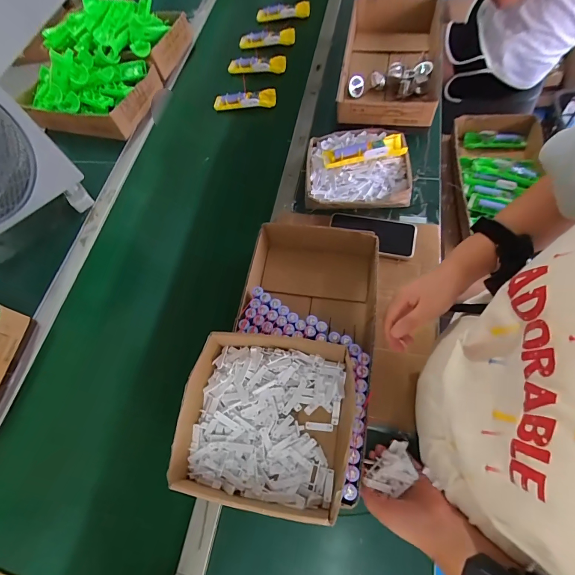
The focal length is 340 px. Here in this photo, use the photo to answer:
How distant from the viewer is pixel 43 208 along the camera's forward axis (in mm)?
803

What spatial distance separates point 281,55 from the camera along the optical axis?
95.1 cm

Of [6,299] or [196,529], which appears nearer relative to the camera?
[196,529]

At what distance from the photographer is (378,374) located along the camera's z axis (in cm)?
56.8

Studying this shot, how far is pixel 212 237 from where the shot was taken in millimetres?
1343

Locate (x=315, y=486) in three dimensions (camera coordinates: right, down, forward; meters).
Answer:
(0.035, 0.249, 0.423)

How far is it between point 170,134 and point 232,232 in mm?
441

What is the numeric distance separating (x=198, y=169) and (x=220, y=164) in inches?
2.86

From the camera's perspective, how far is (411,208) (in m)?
0.677

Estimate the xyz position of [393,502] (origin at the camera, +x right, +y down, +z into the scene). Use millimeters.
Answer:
(129, 262, 413)

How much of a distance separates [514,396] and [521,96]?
120.6 cm

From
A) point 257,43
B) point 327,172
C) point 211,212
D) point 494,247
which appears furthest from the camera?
point 211,212

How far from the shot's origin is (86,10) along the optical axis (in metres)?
1.001

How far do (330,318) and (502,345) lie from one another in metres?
0.331

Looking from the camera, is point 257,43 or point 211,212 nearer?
point 257,43

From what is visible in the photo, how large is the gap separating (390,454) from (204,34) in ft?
4.348

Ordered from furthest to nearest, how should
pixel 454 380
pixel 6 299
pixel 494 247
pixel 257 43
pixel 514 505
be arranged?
pixel 257 43
pixel 6 299
pixel 494 247
pixel 454 380
pixel 514 505

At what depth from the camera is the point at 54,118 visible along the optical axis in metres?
0.911

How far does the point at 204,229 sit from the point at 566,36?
121.7 cm

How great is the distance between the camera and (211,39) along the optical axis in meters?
1.107

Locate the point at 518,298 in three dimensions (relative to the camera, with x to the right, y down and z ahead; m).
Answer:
(0.172, 0.008, 0.253)

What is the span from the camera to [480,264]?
40.0 cm

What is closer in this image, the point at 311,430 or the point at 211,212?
the point at 311,430
